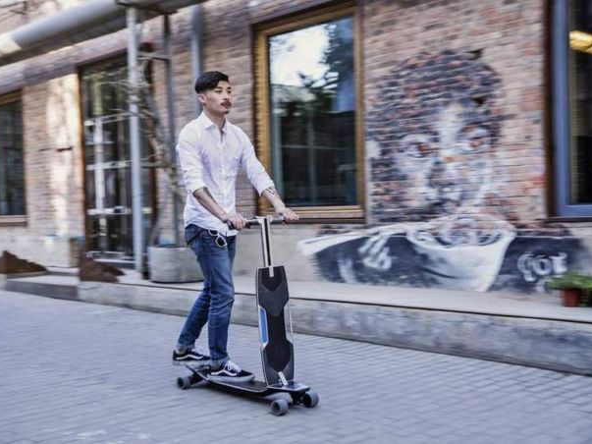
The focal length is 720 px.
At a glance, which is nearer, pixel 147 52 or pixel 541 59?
pixel 541 59

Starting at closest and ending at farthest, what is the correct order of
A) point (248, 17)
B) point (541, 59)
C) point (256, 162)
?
point (256, 162) → point (541, 59) → point (248, 17)

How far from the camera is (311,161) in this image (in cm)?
935

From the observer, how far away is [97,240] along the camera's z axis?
12.7 metres

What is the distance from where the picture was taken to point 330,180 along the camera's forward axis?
9.04 metres

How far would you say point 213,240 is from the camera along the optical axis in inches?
197

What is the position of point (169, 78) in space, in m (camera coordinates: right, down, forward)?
(-1.83, -2.08, 10.38)

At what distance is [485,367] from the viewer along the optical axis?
5615mm

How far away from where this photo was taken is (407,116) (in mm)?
7992

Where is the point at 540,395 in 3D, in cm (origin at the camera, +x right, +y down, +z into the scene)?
(163, 116, 481)

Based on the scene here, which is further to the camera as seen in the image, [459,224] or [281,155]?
[281,155]

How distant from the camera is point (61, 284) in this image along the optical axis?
10478 millimetres

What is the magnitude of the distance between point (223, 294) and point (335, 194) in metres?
4.19

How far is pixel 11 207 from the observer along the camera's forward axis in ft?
49.0

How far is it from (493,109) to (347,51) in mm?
2322

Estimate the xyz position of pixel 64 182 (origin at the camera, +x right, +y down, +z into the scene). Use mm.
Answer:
(-4251, -729, 13166)

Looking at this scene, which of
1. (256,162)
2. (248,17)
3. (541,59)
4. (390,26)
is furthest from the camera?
(248,17)

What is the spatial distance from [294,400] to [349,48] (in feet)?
17.6

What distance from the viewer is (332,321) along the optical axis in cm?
697

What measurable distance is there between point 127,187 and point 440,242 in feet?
20.9

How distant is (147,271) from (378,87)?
400cm

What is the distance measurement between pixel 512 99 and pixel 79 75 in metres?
8.39

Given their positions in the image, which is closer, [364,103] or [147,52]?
[364,103]
